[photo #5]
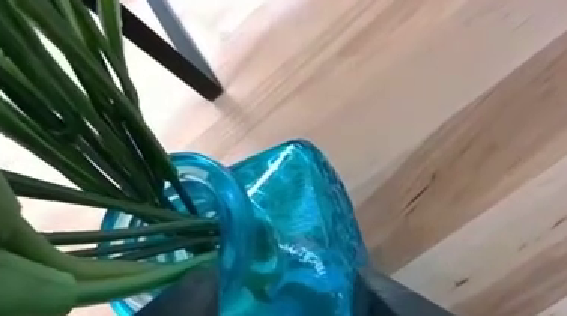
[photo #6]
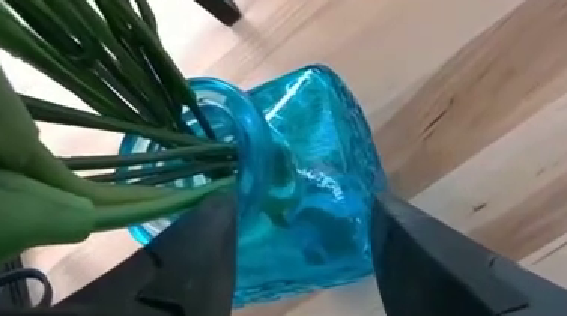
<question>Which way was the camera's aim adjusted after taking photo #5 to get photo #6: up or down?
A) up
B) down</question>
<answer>B</answer>
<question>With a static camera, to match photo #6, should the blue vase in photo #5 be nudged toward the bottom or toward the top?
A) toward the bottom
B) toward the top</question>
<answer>B</answer>
